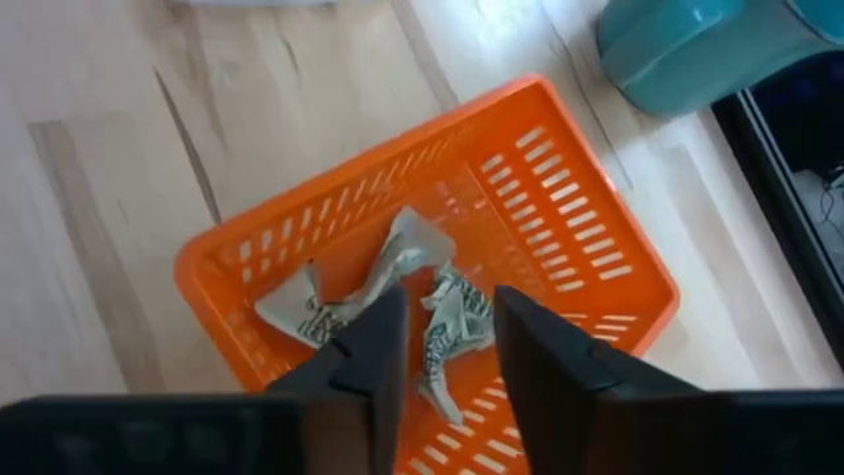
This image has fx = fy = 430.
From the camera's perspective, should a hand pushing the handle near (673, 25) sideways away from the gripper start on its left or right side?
left
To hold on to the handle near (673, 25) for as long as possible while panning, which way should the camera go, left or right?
right
